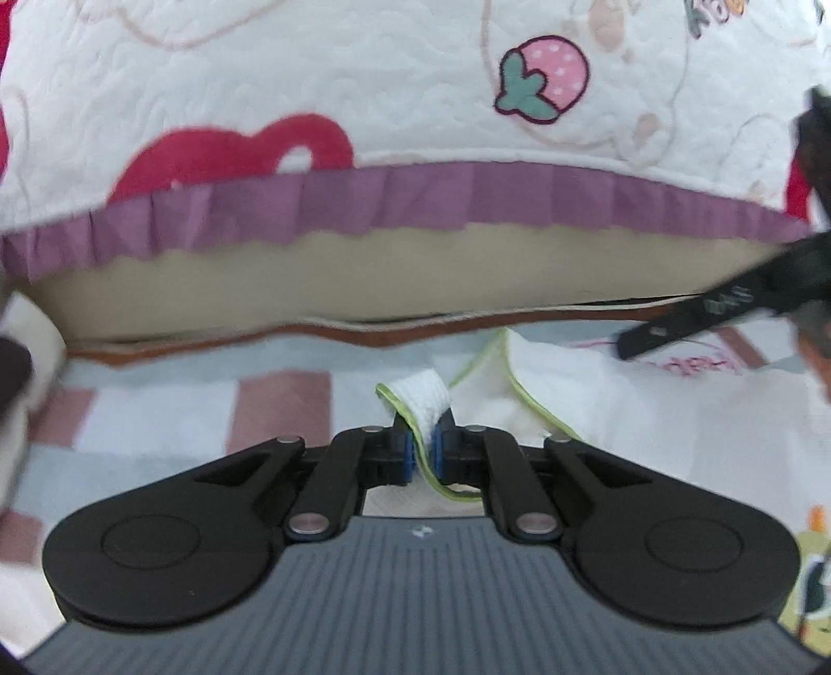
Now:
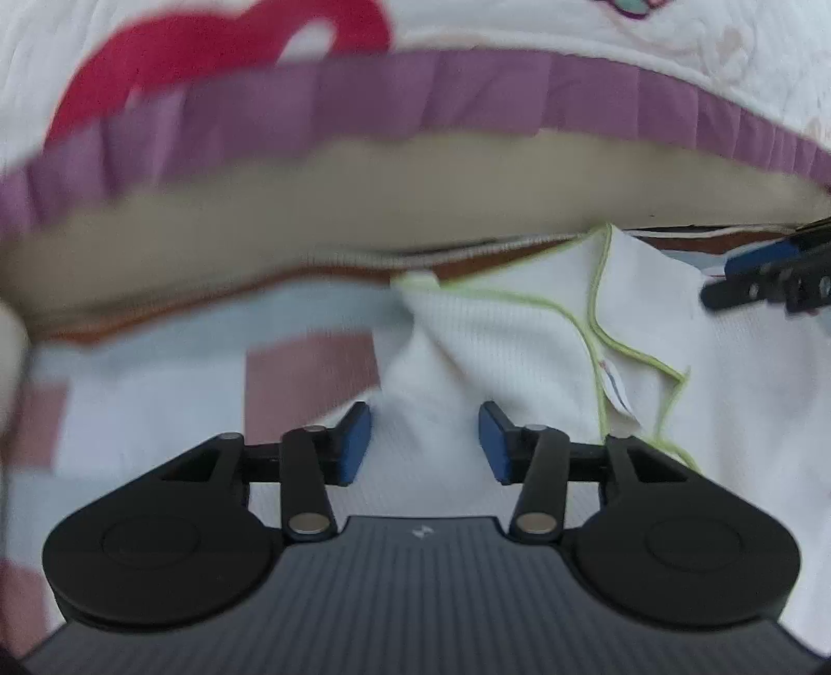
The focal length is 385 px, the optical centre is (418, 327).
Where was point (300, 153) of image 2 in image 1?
[290, 240]
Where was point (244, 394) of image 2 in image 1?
[233, 408]
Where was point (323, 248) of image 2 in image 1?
[306, 313]
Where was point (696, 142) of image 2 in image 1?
[612, 221]
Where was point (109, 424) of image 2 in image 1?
[127, 420]
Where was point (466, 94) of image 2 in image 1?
[408, 199]
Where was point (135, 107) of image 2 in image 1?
[177, 191]
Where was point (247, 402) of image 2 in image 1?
[235, 414]
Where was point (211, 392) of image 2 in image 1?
[210, 405]
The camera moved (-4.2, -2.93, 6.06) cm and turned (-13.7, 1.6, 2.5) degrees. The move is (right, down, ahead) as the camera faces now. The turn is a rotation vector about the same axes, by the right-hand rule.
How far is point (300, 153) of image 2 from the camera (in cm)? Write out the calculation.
In image 1: (290, 240)
Lens distortion: too large to triangulate
Estimated depth ≈ 17.3 cm
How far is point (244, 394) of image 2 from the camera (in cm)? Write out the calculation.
In image 1: (233, 408)
Lens distortion: too large to triangulate
Estimated depth ≈ 17.2 cm
